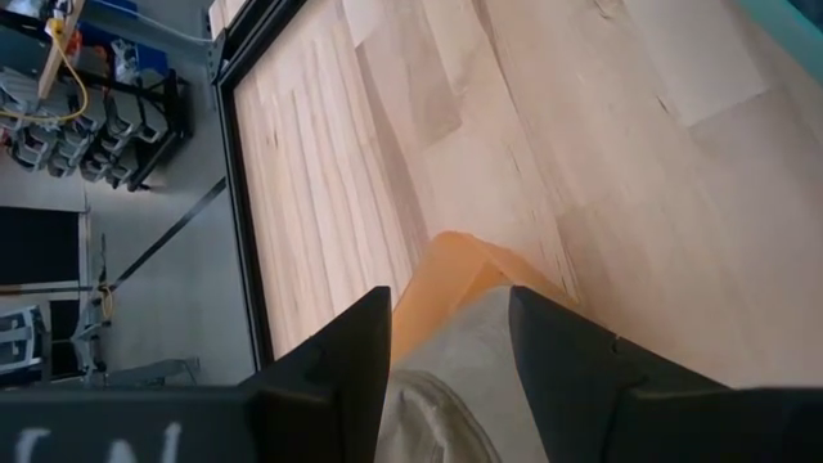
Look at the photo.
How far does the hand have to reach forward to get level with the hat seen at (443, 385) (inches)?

3.7

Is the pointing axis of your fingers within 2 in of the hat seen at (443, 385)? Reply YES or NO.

NO

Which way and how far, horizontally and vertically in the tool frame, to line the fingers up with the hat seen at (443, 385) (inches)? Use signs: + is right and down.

0.2, 4.1

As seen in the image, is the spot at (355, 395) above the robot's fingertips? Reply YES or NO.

NO

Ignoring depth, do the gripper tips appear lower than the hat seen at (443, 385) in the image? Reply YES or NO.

NO

